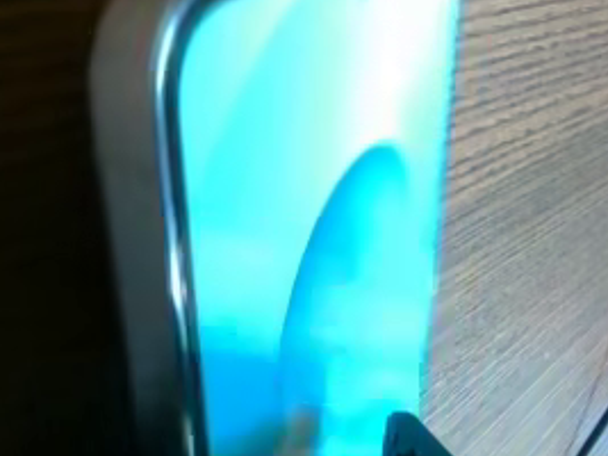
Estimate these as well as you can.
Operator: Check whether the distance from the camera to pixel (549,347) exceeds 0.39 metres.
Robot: no
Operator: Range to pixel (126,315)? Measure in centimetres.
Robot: 6.6 centimetres
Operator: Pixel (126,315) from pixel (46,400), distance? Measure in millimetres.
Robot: 25 millimetres
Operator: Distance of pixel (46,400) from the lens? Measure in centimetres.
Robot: 8.4 centimetres
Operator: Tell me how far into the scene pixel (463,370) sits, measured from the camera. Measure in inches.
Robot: 7.1 inches
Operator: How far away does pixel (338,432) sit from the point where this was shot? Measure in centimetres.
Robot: 10.4 centimetres
